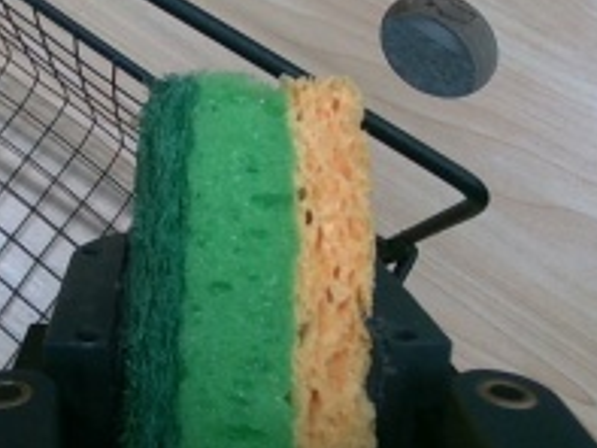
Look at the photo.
> how far between the round grey plug at <437, 40> and the surface at <213, 158>
A: 0.503 metres
B: 2.161 metres
C: 1.042 metres
D: 0.242 metres
D
> Is the surface at <195, 10> less than 0.06 metres away from where the picture was taken?
A: Yes
B: No
B
> Looking at this photo, is the round grey plug at <437, 40> farther from the camera than the surface at <150, 431>?
A: Yes
B: No
A
> Find the depth of the surface at <213, 158>.
A: 0.120 metres
B: 0.026 metres
C: 0.044 metres
D: 0.072 metres
D
> What's the distance from my viewpoint to the surface at <43, 431>?
A: 0.040 metres
B: 0.062 metres
B
